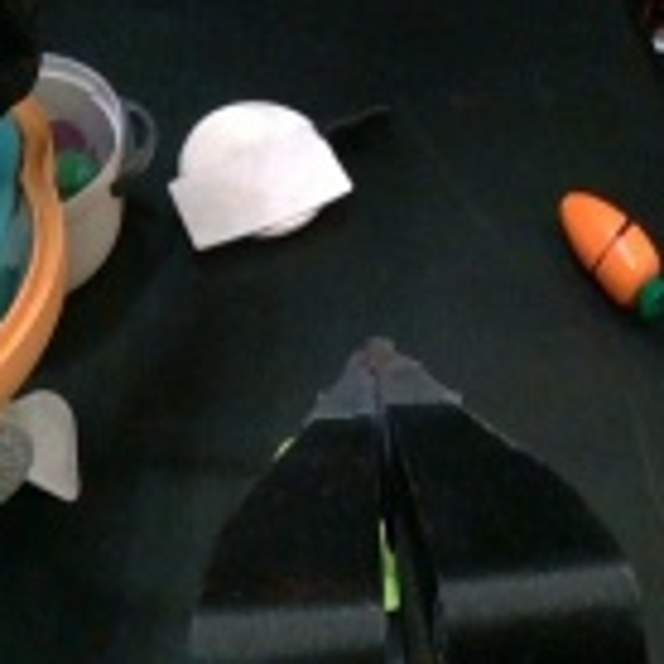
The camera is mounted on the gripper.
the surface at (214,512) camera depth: 38 centimetres
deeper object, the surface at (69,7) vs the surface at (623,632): The surface at (69,7)
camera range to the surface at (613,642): 7 centimetres
